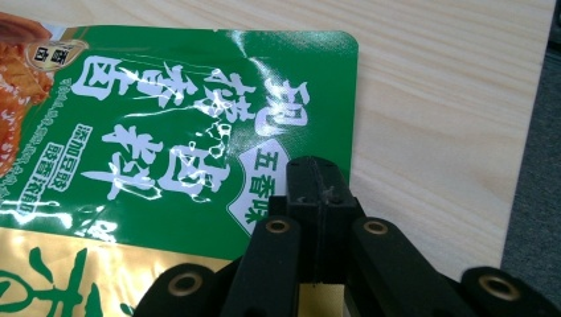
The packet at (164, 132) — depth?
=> 13.3 cm
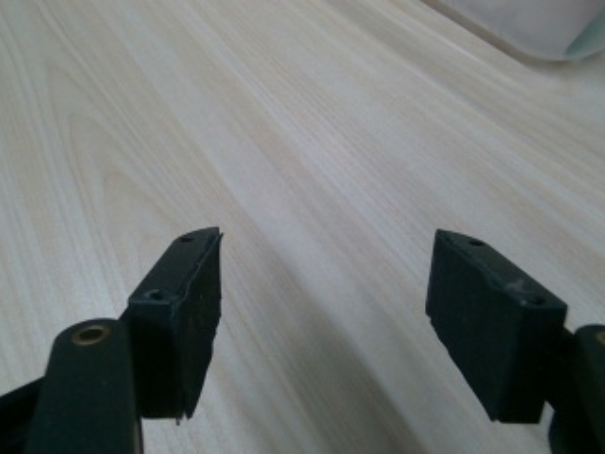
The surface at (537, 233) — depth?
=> 13.9 cm
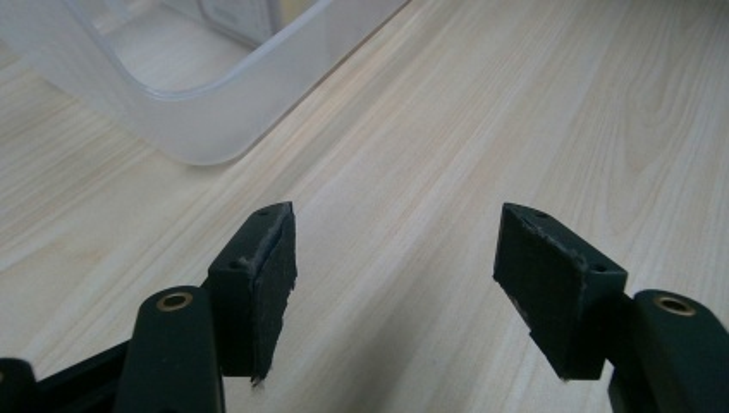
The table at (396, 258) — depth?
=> 15.4 cm
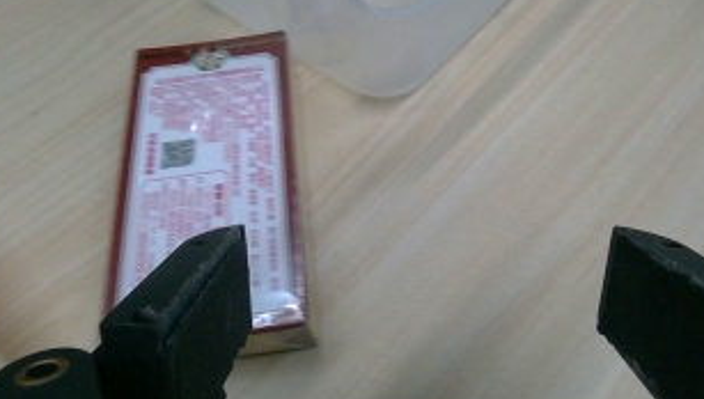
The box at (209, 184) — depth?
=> 16.7 cm
